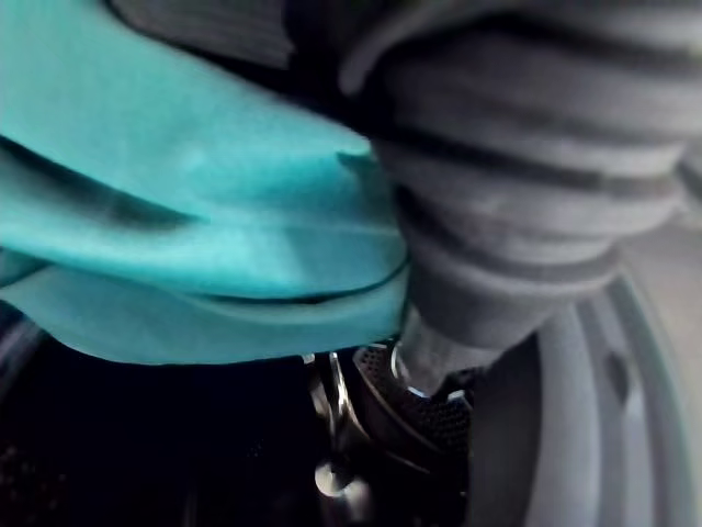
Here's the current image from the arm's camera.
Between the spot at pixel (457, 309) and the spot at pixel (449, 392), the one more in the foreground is the spot at pixel (457, 309).
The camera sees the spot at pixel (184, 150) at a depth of 65 mm.
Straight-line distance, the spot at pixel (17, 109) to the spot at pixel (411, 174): 76 mm.
